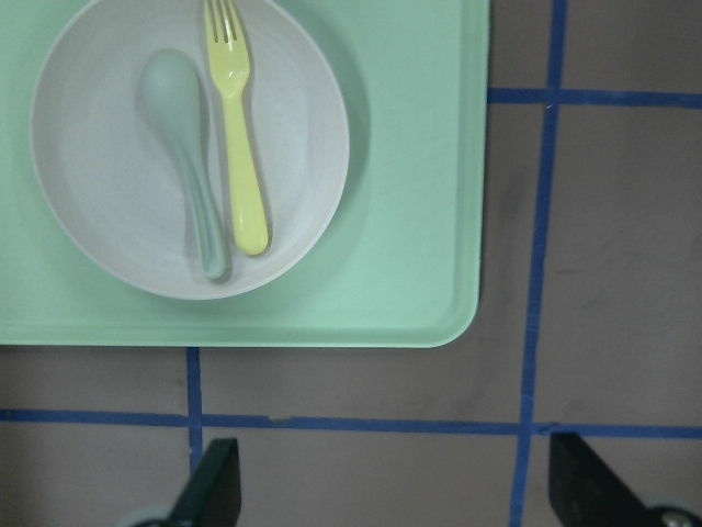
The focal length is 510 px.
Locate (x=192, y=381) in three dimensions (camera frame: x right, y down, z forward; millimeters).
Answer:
(-116, 84, 370)

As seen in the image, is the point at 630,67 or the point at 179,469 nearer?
the point at 630,67

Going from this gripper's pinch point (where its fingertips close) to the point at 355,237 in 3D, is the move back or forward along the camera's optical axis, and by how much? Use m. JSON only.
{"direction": "forward", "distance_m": 0.187}

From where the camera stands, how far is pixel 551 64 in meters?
0.329

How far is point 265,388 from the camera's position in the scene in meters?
0.371

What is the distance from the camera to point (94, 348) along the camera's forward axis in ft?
1.199

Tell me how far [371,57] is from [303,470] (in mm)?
297

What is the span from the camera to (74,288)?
0.356m

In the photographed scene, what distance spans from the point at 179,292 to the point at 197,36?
164 millimetres

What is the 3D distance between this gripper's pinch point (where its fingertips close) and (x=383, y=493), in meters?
0.253

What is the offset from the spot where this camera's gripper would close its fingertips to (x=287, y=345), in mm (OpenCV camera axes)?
(-56, -3, 189)

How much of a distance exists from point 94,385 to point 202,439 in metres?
0.087

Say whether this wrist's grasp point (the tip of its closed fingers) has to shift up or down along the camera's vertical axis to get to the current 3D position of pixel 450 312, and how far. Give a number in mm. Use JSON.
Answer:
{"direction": "up", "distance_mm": 25}

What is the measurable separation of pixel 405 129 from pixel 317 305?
0.438 ft

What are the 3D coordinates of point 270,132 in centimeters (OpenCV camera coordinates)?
(-5.4, -8.7, 33.4)

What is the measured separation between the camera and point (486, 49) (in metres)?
0.322

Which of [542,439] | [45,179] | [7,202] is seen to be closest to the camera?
[45,179]

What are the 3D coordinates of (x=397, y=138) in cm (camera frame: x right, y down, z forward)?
(3.0, -8.3, 33.5)

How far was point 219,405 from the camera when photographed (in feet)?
1.224

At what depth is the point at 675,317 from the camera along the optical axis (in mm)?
360

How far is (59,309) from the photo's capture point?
0.358 meters

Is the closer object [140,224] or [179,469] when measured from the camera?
[140,224]

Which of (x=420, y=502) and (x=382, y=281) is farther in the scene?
(x=420, y=502)

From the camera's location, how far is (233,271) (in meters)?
0.345

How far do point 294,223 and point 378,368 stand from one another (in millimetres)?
120

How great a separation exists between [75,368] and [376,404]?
0.220m

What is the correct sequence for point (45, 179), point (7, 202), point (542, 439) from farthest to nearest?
point (542, 439), point (7, 202), point (45, 179)
